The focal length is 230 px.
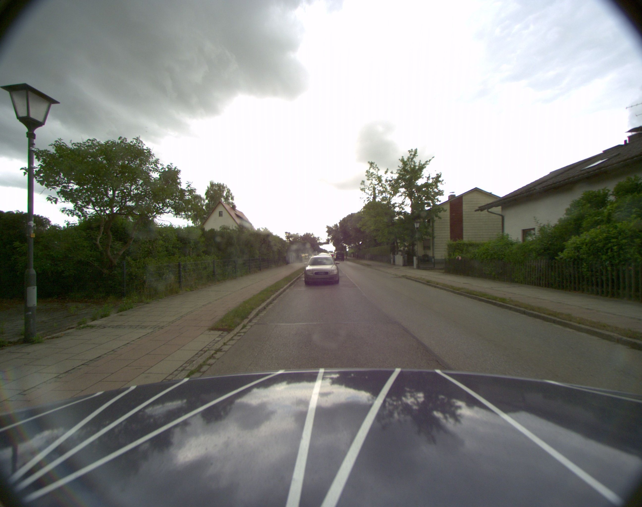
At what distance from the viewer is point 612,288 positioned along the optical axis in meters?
6.33

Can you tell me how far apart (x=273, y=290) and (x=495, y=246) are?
1078 centimetres

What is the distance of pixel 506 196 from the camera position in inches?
657

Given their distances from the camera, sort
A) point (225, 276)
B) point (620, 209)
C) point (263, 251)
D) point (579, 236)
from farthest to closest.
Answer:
1. point (263, 251)
2. point (225, 276)
3. point (579, 236)
4. point (620, 209)

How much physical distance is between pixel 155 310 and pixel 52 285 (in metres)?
3.41

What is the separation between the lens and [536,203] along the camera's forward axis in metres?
13.3

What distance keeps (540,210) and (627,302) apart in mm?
8971

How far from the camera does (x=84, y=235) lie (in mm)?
8047

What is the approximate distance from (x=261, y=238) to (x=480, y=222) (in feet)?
80.1

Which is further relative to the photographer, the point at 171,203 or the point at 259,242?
the point at 259,242

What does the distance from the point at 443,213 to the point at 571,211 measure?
18193 millimetres

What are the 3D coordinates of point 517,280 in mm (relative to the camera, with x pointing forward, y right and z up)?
(9359, 8097, -1014)

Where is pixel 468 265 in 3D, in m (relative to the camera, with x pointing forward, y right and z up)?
(12.59, 8.17, -0.55)

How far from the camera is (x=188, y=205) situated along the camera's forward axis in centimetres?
703

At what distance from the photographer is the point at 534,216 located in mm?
13479

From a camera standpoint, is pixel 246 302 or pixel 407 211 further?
pixel 407 211

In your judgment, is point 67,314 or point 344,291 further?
point 344,291

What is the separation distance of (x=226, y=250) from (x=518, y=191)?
20.5 meters

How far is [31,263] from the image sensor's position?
5.79 m

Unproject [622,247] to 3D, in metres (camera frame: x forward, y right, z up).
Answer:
(6.01, 7.99, 0.22)

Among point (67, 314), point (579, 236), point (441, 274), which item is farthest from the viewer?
point (441, 274)

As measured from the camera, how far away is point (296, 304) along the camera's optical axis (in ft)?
24.8

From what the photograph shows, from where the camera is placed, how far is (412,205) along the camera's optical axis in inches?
1019
